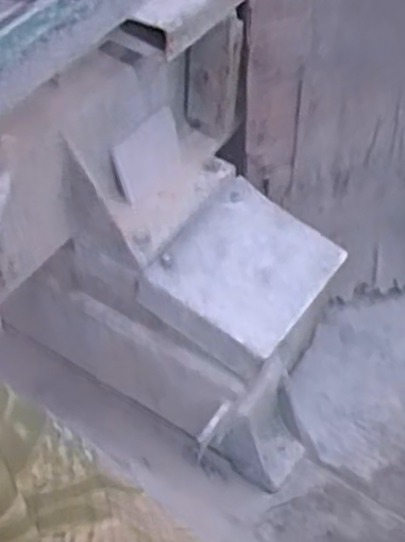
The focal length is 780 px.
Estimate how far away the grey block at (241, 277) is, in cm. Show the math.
Opposite edges: (285, 210), (191, 341)
Physical span ≈ 24.9 cm
Span in the image = √((285 - 191)² + (341 - 210)²) = 161 px
Depth = focal length · physical span / span in the image = 780 · 24.9 / 161 = 120.6 cm
